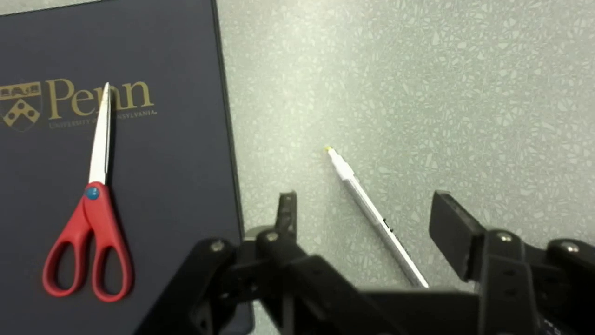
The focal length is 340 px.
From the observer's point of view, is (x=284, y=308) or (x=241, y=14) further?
(x=241, y=14)

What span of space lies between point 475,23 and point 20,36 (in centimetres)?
37.6

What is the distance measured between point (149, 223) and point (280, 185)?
11.1 centimetres

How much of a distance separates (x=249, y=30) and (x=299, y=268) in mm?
239

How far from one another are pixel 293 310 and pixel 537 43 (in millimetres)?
263

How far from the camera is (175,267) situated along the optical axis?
0.276m

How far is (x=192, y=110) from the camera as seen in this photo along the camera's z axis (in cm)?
28.2

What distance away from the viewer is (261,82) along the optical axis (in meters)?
0.281

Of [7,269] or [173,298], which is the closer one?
[173,298]

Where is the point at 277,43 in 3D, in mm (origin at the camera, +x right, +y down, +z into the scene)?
(-18, -102, 279)

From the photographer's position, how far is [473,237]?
0.127m

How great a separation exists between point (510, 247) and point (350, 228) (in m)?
0.158

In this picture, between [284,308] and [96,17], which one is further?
[96,17]

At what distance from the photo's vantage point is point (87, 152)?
285mm

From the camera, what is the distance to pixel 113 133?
0.933 ft

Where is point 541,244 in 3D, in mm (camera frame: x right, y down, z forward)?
(174, 55, 245)

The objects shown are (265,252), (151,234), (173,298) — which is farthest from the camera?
(151,234)

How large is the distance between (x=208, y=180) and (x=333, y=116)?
11.3cm

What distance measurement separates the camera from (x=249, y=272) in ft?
0.374

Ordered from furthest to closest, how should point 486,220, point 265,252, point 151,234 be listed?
point 151,234
point 486,220
point 265,252

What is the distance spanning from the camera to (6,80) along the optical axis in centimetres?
29.4

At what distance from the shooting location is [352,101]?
269 millimetres

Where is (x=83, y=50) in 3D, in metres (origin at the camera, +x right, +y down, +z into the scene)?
(-0.184, -0.101, 0.291)
